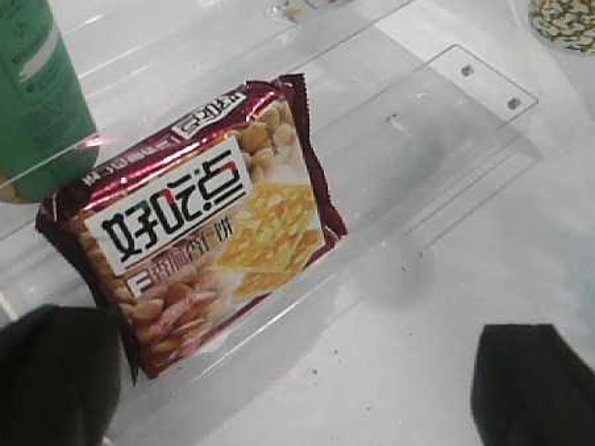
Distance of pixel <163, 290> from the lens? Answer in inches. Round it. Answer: 13 in
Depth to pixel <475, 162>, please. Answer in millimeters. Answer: 450 mm
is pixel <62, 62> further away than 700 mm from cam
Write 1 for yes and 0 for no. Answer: 0
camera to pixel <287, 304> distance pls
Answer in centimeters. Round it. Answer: 39 cm
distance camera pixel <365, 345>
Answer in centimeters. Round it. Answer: 38 cm
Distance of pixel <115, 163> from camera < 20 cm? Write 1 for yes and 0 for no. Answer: 0
